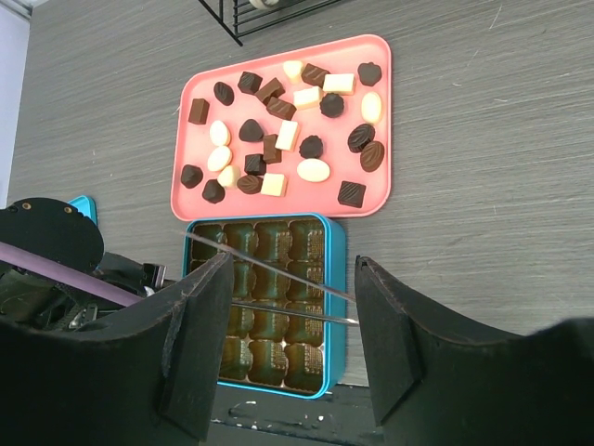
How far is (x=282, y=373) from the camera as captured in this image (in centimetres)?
39.1

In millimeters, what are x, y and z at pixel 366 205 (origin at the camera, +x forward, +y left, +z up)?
(408, -76, 19)

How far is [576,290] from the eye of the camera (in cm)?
31.9

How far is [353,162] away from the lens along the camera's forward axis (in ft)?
1.388

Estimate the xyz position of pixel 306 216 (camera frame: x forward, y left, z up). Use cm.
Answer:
(37.7, -0.9, 0.6)

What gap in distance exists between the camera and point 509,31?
37.6 cm

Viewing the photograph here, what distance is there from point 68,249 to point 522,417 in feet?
0.738

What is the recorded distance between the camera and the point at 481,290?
34.9 cm

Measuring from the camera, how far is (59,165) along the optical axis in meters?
0.650

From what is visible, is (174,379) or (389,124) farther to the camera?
(389,124)

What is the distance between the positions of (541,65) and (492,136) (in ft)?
0.271

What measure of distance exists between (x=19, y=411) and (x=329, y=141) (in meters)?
0.420

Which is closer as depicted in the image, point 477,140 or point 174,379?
point 174,379

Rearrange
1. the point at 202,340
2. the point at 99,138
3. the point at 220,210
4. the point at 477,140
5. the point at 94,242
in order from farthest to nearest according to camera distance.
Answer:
1. the point at 99,138
2. the point at 220,210
3. the point at 477,140
4. the point at 94,242
5. the point at 202,340

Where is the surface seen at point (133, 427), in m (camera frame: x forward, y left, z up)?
(0.067, 0.031, -0.038)

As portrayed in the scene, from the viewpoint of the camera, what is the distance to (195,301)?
0.324 ft

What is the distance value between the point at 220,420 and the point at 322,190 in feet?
1.003

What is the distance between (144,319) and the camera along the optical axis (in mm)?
78

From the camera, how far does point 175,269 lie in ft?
1.654

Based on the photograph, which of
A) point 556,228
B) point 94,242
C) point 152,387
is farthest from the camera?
point 556,228

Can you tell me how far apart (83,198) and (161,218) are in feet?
0.572

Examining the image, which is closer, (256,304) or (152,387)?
(152,387)
